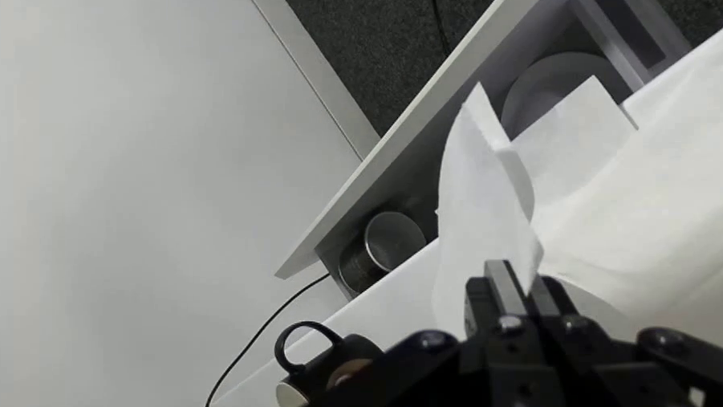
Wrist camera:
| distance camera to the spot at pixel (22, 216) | 48.5 inches |
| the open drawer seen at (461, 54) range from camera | 15.8 inches |
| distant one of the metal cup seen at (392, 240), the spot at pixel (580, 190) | the metal cup seen at (392, 240) |
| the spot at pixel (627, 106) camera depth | 10.2 inches |
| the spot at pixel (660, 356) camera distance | 4.2 inches |
